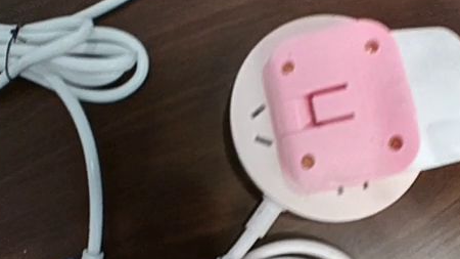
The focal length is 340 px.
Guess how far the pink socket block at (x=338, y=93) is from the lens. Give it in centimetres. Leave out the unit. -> 13.3
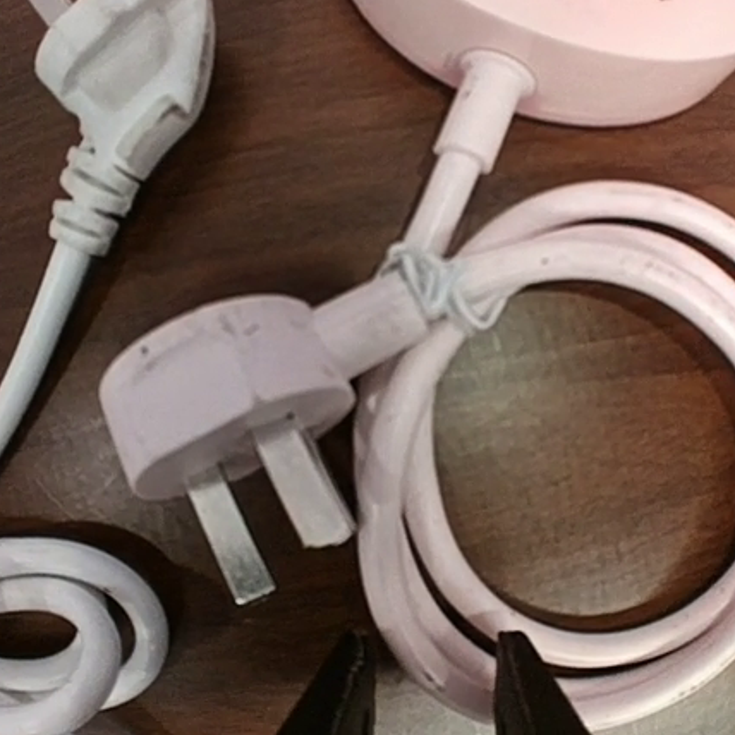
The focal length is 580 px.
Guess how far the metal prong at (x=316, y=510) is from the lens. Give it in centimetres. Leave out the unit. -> 7.3
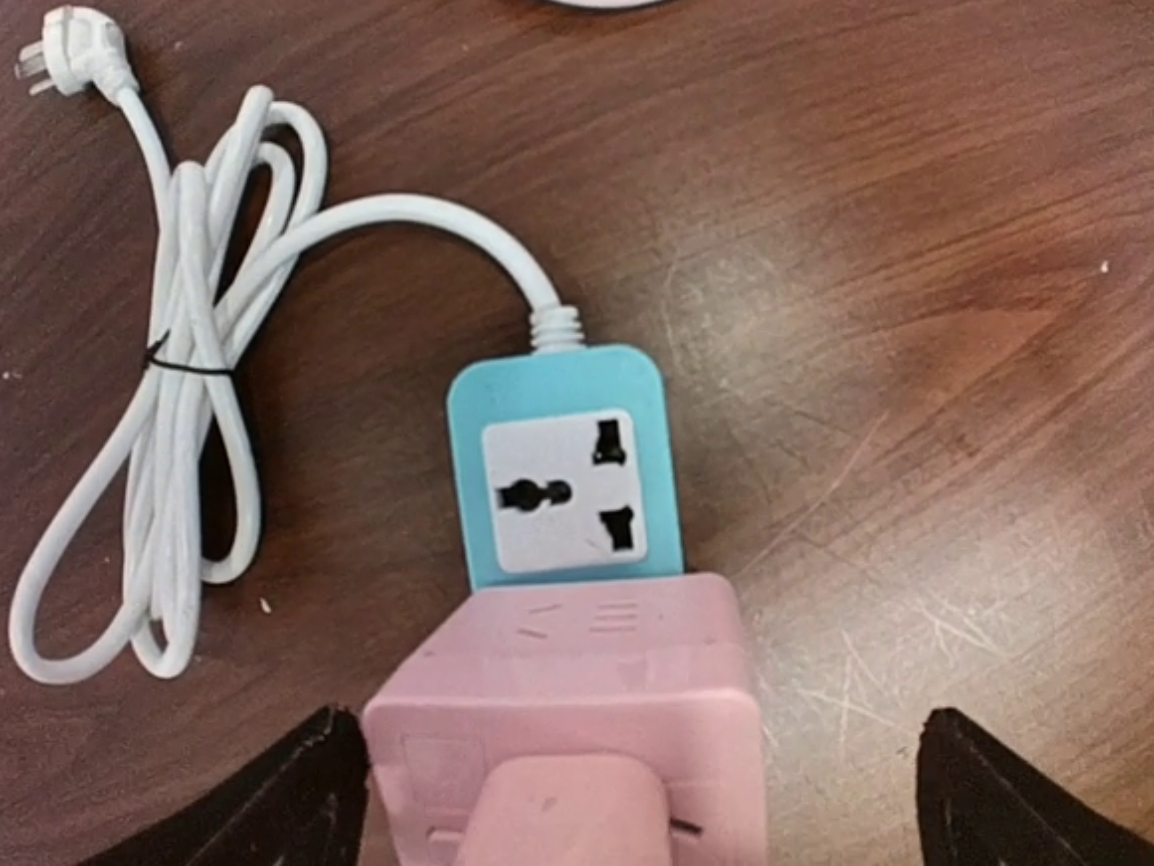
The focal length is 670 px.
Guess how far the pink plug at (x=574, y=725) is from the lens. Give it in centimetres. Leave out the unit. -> 8.4
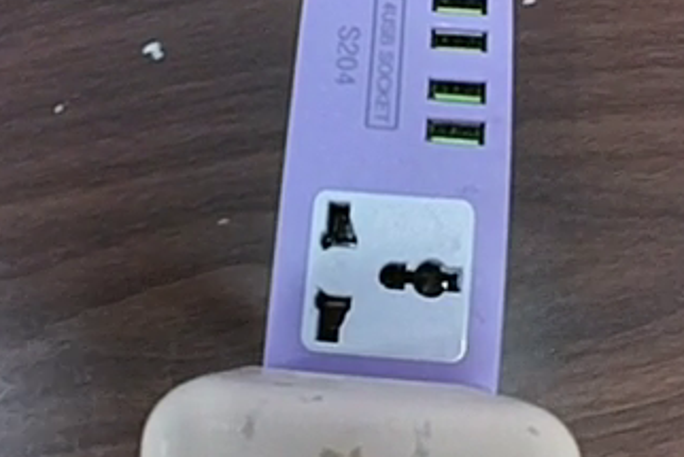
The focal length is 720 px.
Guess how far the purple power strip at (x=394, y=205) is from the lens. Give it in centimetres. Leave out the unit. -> 10.9
